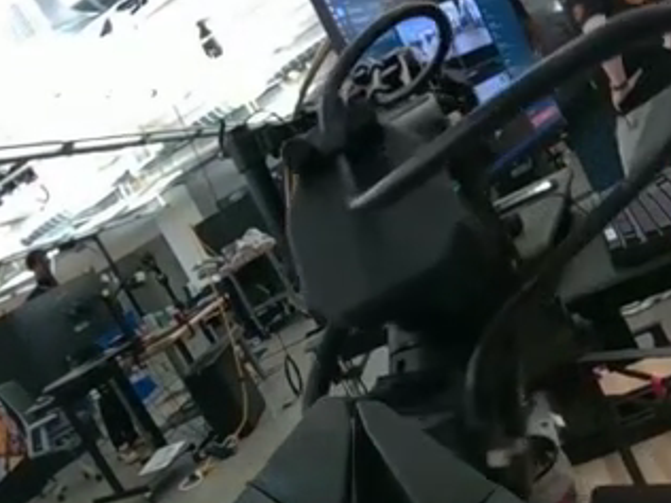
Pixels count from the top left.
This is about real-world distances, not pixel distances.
From the spot at pixel (32, 238) to the spot at pixel (69, 338) it is one hundred nine centimetres.
Looking through the camera, the spot at pixel (32, 238) is about five hundred two centimetres away.
Comparing how far the spot at pixel (251, 243) and the spot at pixel (69, 338) are from the camera, the farther is the spot at pixel (251, 243).
In terms of distance to the camera, between the spot at pixel (202, 226) and the spot at pixel (141, 344) the larger belongs to the spot at pixel (202, 226).
From the lens, the spot at pixel (472, 234) is about twenty-three centimetres away.
From the viewpoint of this photo, the spot at pixel (253, 276) is five hundred fifty-nine centimetres away.
